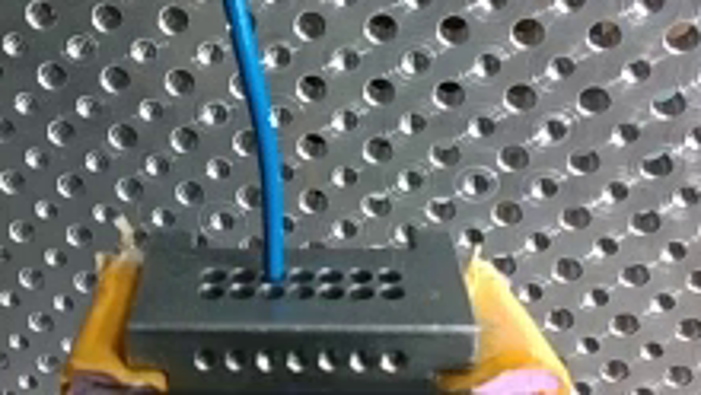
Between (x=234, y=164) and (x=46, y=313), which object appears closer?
(x=234, y=164)

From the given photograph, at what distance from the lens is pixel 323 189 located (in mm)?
301

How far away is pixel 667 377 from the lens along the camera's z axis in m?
0.331

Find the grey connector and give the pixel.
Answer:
[304,307]

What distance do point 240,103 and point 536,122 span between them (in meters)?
0.087

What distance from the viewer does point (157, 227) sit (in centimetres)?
31.5

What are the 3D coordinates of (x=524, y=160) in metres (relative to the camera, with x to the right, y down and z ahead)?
(0.052, -0.011, 0.291)

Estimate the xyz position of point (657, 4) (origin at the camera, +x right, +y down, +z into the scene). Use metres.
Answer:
(0.082, -0.052, 0.261)

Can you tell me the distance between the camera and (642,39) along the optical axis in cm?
26.4

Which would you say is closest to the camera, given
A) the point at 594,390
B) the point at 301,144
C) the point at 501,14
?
the point at 501,14

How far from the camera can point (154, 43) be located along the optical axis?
277 mm

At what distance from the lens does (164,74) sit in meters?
0.283

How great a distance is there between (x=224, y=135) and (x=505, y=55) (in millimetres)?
87

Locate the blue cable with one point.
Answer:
(246, 49)

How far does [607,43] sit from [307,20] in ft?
0.273

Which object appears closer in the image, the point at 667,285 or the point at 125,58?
the point at 125,58

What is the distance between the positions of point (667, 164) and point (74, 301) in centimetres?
20.2

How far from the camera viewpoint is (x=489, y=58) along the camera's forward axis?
0.909ft

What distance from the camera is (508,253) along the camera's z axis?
0.307 metres
